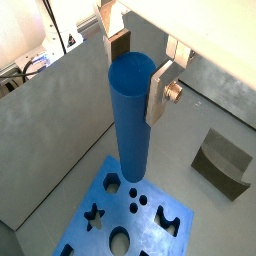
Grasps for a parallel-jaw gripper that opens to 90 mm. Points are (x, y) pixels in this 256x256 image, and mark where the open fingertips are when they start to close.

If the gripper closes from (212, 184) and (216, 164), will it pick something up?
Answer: Yes

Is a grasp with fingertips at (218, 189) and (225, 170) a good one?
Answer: Yes

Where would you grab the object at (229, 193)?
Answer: [[219, 190], [234, 174]]

